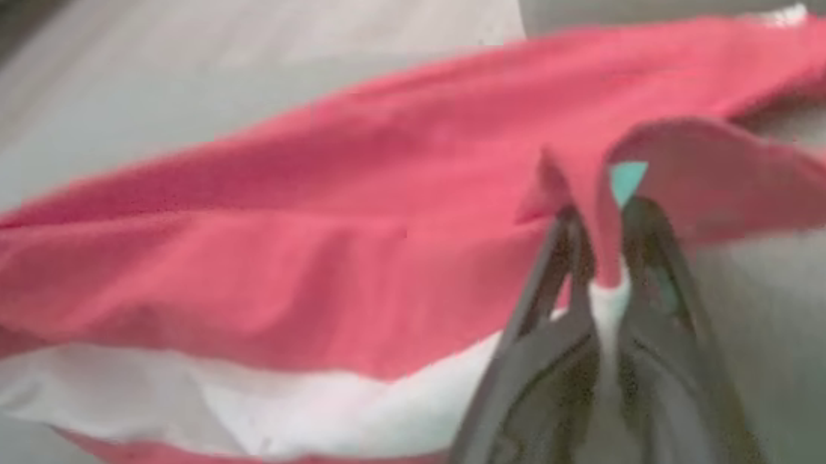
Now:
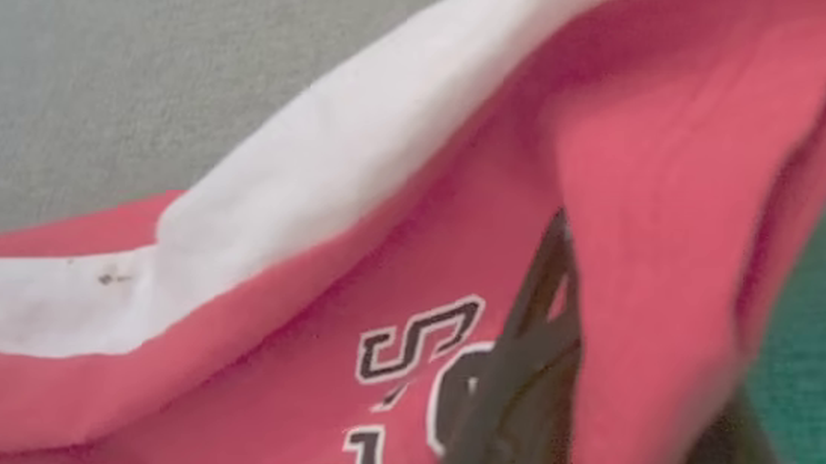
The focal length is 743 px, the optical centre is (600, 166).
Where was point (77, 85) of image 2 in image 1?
hidden
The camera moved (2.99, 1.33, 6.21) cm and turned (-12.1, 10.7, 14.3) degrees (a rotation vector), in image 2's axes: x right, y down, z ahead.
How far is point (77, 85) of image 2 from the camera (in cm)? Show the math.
In image 1: hidden, so can't triangulate
Estimated depth ≈ 24.9 cm
